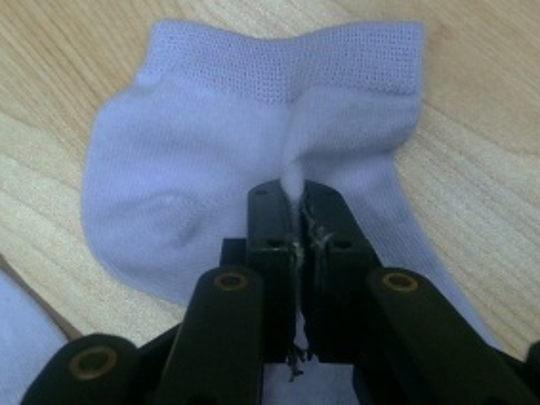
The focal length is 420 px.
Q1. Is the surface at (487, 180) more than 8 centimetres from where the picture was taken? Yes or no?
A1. yes

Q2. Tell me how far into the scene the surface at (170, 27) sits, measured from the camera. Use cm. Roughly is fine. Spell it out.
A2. eleven centimetres

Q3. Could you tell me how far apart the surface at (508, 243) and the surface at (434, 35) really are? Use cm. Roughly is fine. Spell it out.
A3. six centimetres

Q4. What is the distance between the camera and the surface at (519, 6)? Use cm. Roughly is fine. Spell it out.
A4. twelve centimetres

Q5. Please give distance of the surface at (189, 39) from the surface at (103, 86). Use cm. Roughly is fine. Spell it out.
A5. three centimetres

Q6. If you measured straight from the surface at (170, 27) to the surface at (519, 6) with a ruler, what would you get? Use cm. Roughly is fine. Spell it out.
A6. ten centimetres

